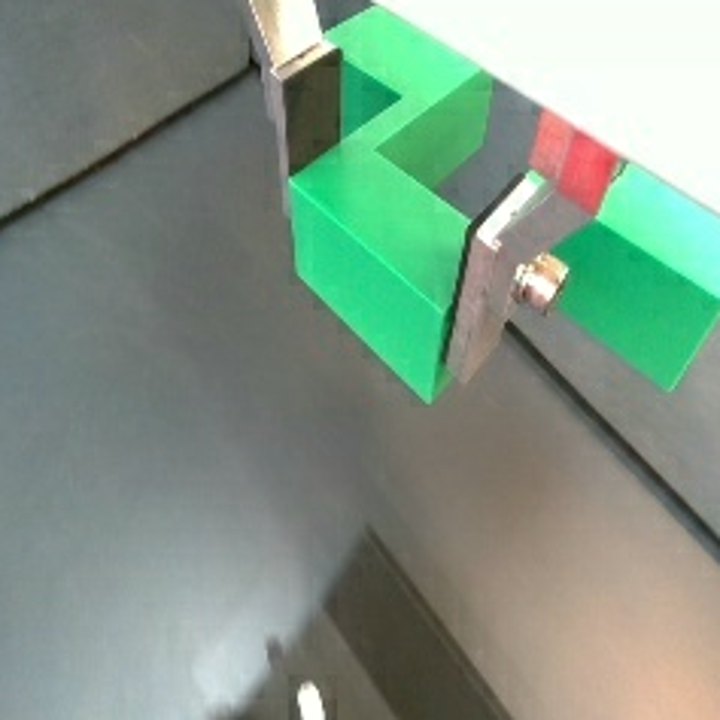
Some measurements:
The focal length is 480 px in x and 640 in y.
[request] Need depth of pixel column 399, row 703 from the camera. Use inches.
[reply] 8.3 inches
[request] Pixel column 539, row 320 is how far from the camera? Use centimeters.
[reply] 29.8 centimeters
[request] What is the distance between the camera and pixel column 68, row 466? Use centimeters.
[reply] 24.8 centimeters
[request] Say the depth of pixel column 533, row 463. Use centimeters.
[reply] 27.6 centimeters
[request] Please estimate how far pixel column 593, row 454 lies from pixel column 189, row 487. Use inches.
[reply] 9.1 inches
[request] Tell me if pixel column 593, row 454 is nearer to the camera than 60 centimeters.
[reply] yes
